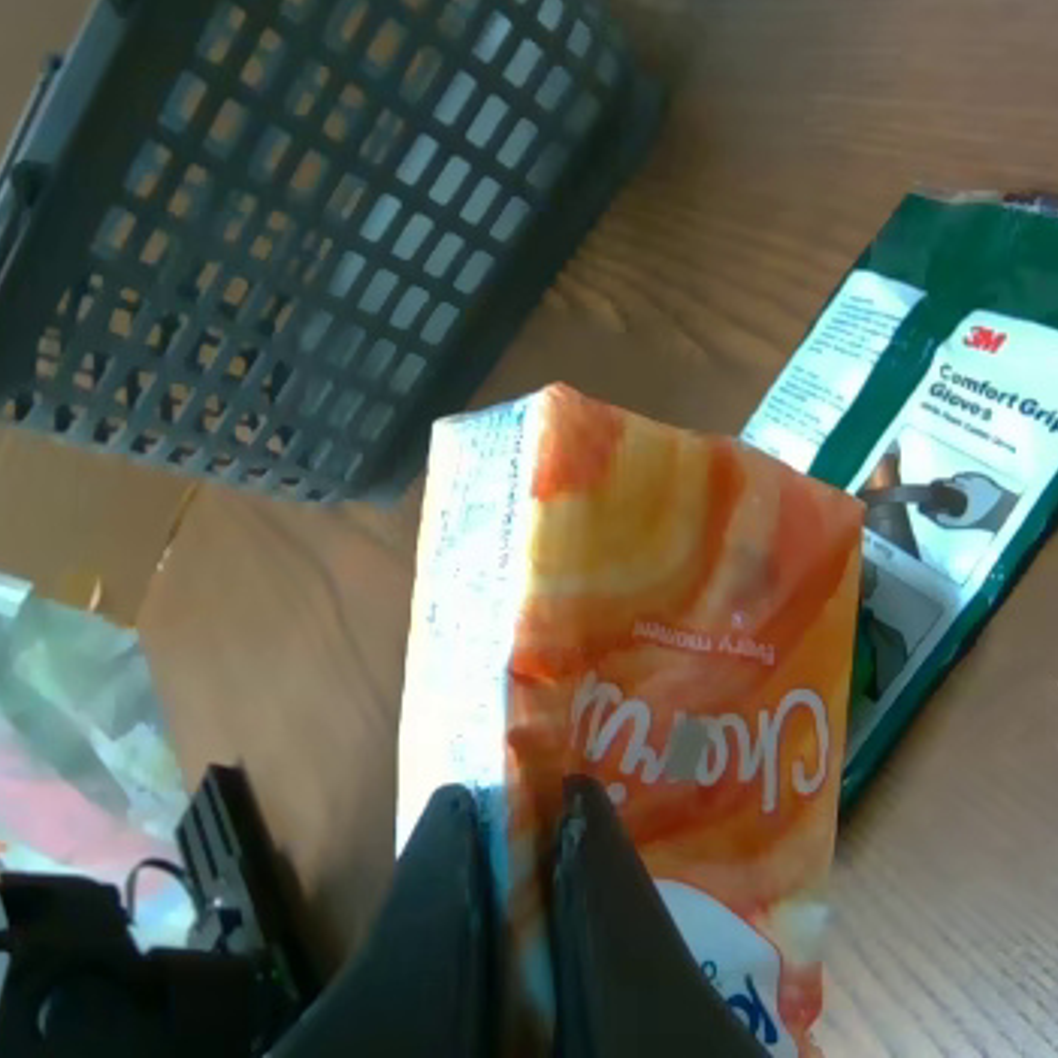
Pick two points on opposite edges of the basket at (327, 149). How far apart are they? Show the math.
Physical size: about 29.9 cm
Edges: (0, 167), (567, 257)
Size in pixels = sqrt((567 - 0)^2 + (257 - 167)^2) = 574 px
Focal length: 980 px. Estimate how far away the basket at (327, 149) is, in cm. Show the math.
Depth = focal length * physical size / size in pixels = 980 * 29.9 / 574 = 51.0 cm
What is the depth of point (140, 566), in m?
1.00
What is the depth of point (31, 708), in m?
1.01
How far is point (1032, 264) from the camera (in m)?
0.34
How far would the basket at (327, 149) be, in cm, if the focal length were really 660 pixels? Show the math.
Depth = focal length * physical size / size in pixels = 660 * 29.9 / 574 = 34.4 cm
